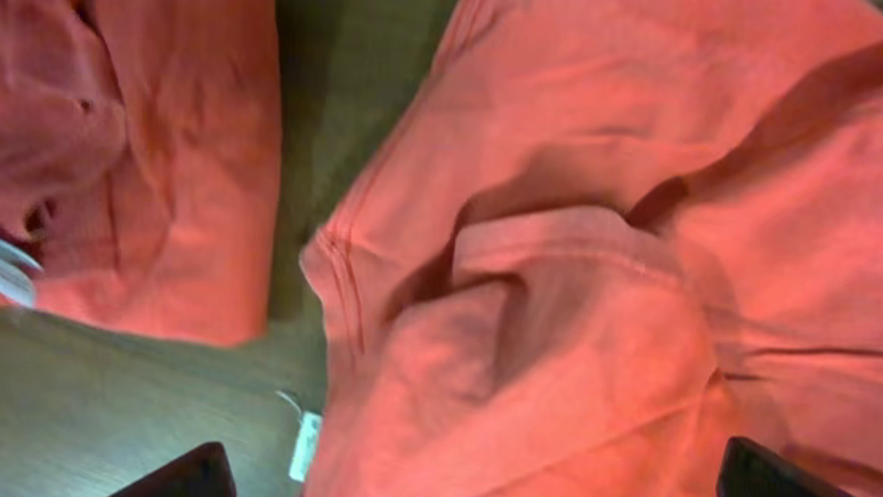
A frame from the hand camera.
to reach the cloth at (x=125, y=83) the gripper should move how much each direction in its frame
Left: 15 centimetres / up: 5 centimetres / forward: 16 centimetres.
